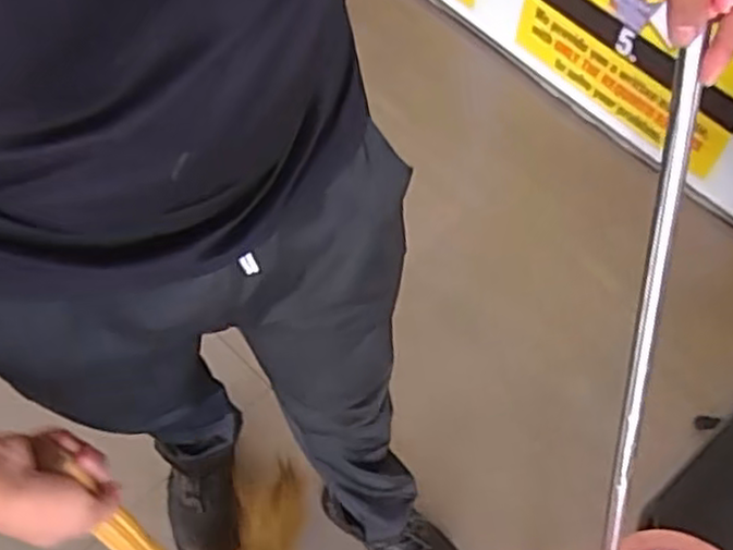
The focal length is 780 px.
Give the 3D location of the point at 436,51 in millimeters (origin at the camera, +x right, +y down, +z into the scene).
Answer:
(153, -477, 1751)

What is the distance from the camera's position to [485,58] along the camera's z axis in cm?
175.8

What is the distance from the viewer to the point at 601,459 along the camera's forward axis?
1.34 m

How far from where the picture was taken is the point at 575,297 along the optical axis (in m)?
1.54

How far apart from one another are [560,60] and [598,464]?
84.3cm

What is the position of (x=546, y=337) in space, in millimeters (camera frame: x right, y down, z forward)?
(349, 123, 1504)

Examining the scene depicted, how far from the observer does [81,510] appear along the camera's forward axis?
55.7 cm

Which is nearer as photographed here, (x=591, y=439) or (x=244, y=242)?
(x=244, y=242)

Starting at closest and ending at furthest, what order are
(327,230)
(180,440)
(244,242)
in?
1. (244,242)
2. (327,230)
3. (180,440)

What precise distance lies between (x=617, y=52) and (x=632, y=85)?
0.237ft

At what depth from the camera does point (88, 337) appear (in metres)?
0.62

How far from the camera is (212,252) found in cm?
57.7

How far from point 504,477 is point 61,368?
905 millimetres

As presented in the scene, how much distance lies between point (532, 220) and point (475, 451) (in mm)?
519

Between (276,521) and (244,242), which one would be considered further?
(276,521)

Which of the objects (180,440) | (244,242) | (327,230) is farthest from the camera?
(180,440)

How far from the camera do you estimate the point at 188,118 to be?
396 millimetres

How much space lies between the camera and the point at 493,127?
1.72 metres

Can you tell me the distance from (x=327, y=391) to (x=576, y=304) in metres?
0.81

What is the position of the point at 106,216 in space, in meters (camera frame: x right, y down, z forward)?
(-0.153, -0.033, 0.469)

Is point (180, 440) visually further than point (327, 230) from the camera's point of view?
Yes

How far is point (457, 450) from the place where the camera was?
1.38m

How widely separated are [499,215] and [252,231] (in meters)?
1.13
